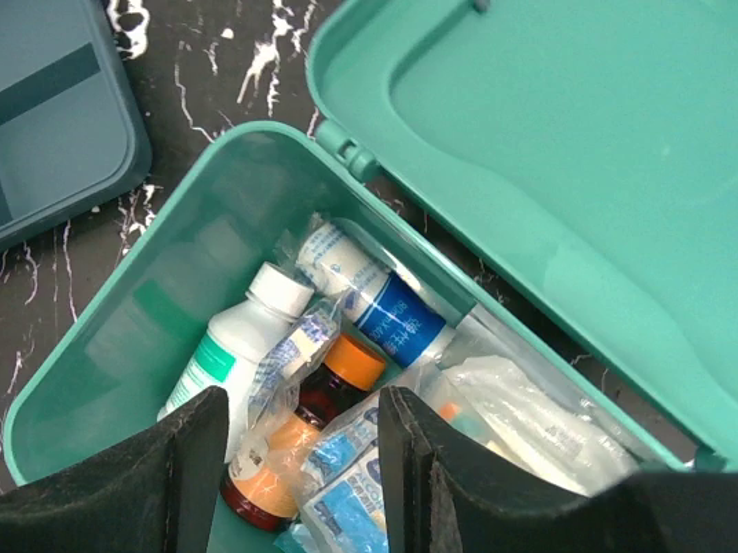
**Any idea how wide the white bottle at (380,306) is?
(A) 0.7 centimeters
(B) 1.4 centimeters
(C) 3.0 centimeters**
C

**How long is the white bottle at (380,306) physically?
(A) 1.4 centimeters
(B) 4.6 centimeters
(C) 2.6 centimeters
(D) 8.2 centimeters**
D

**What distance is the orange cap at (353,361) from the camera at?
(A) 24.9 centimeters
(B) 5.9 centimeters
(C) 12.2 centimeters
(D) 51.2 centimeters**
A

